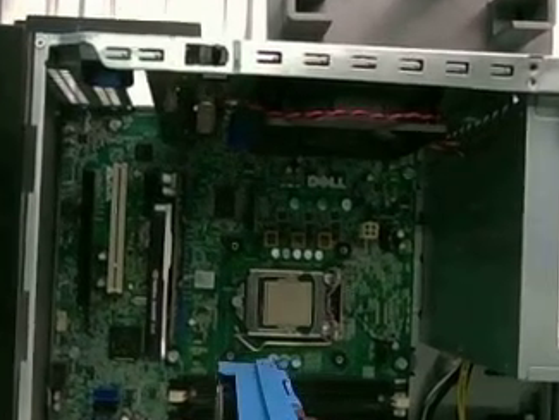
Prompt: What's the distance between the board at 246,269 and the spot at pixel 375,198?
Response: About 102 mm

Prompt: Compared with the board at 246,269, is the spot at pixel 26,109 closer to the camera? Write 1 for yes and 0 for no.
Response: 1

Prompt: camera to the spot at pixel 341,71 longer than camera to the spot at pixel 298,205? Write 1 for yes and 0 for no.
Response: 0

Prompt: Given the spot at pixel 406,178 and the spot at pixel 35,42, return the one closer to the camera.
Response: The spot at pixel 35,42

